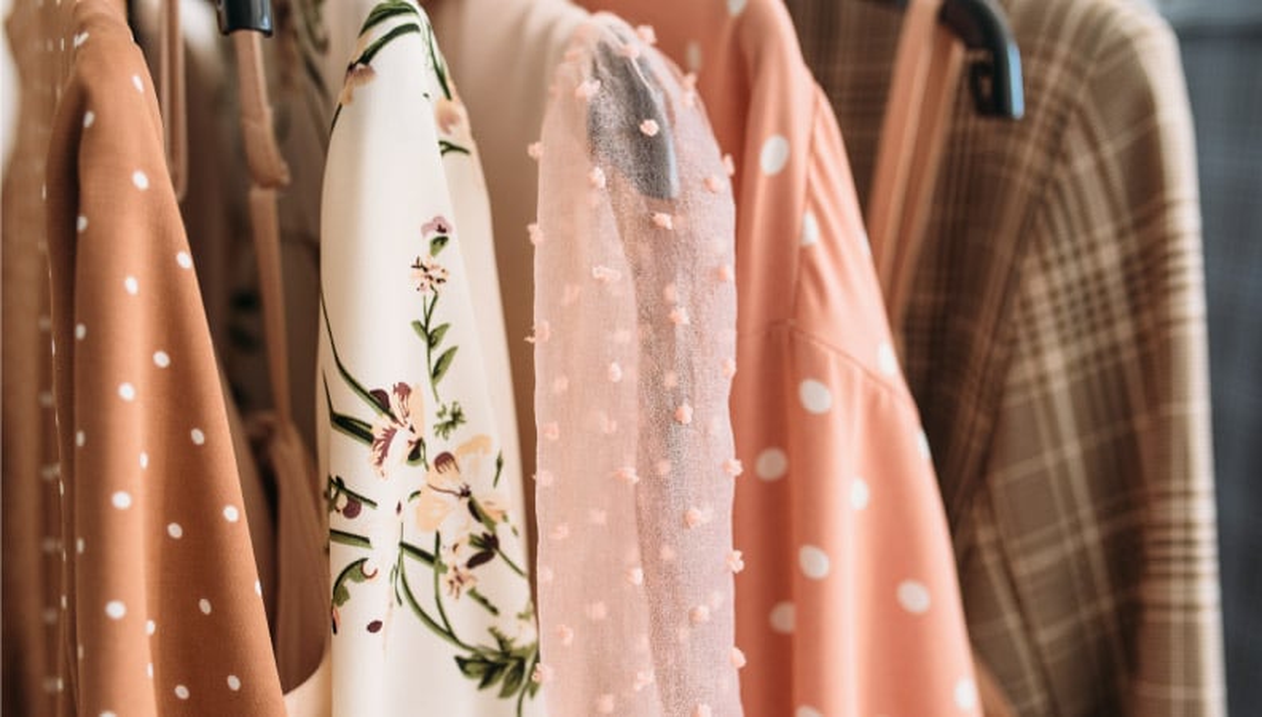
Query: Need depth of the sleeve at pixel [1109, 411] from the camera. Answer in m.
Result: 0.791 m.
